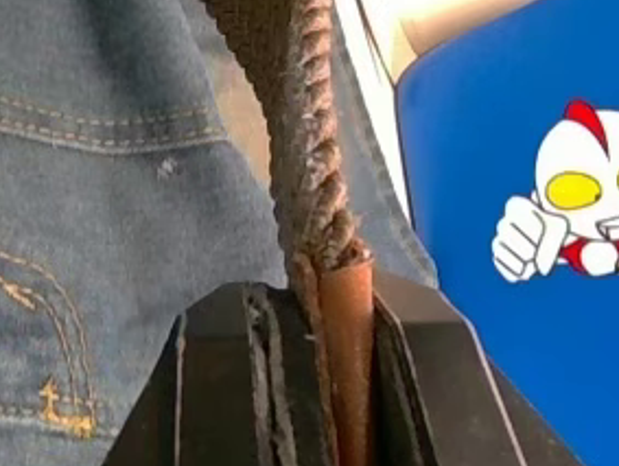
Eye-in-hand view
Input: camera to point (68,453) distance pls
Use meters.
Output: It's 0.211 meters away.
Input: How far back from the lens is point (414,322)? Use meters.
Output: Estimated at 0.076 meters.
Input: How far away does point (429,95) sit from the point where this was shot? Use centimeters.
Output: I'd estimate 51.1 centimeters.
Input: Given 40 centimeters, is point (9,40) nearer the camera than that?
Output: yes
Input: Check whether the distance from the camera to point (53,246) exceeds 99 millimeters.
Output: yes
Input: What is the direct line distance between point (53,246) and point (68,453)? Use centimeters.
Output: The distance is about 5.5 centimeters.
